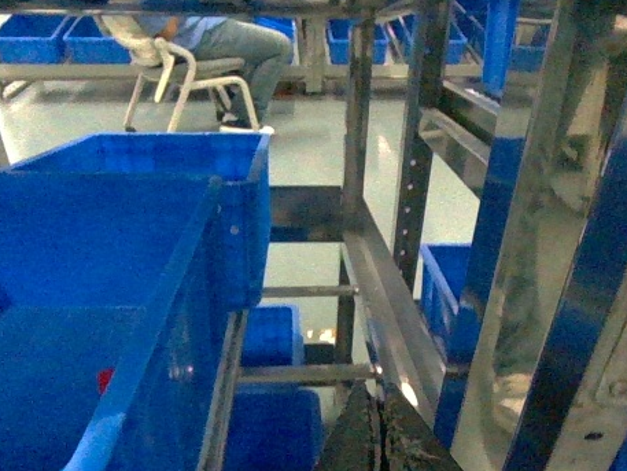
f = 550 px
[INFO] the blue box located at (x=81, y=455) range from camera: 8.6 in.
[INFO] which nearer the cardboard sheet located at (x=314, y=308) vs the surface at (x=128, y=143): Cardboard sheet not visible.
